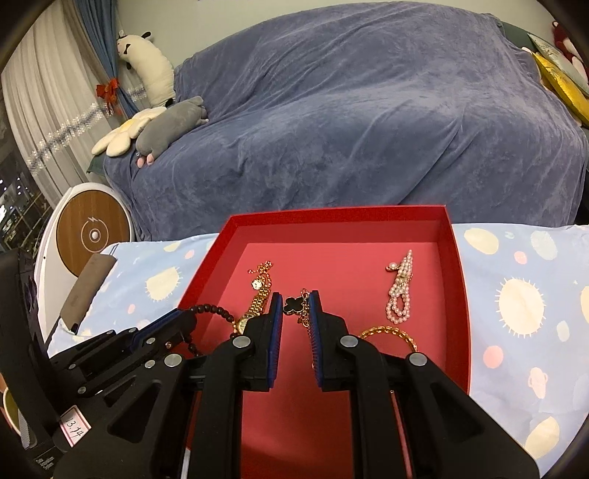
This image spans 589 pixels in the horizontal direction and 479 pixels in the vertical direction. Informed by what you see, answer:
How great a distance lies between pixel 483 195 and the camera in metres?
0.486

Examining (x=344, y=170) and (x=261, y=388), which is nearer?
(x=261, y=388)

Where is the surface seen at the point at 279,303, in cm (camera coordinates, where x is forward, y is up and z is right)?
(10.8, -3.2, -0.7)

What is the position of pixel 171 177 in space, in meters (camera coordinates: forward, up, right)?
(0.803, 0.250, -0.502)

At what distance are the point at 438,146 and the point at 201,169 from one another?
0.769m

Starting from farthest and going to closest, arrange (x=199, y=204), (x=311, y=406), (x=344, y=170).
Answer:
(x=199, y=204) → (x=344, y=170) → (x=311, y=406)

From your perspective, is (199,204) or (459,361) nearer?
(459,361)

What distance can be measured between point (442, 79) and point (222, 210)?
102.3 centimetres

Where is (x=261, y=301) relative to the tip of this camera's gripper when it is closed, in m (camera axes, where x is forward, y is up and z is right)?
(0.092, -0.026, -0.035)

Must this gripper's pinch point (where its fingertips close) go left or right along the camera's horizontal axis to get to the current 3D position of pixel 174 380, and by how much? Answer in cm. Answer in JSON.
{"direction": "left", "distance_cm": 3.9}

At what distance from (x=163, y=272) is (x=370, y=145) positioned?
562 mm

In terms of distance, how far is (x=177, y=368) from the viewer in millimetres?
60

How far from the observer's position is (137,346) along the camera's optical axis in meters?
0.117

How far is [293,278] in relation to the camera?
23.6 cm

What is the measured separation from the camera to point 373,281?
203 millimetres

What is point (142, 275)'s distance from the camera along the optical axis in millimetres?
316

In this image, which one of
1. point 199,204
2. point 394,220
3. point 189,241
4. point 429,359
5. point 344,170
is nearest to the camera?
point 429,359

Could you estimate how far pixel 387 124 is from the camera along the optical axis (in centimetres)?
51.3

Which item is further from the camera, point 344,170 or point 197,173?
point 197,173

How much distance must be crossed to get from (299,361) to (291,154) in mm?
579

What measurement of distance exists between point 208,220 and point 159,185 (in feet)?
0.936

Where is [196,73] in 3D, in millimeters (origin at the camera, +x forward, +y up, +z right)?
(1029, 1022, -605)

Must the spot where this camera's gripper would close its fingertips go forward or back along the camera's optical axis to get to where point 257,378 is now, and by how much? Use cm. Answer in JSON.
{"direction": "back", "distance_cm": 6.6}

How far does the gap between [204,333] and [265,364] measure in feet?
0.588

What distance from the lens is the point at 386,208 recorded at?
198 millimetres

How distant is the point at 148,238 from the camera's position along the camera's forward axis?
1.061m

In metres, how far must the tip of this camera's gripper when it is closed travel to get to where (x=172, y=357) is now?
0.079
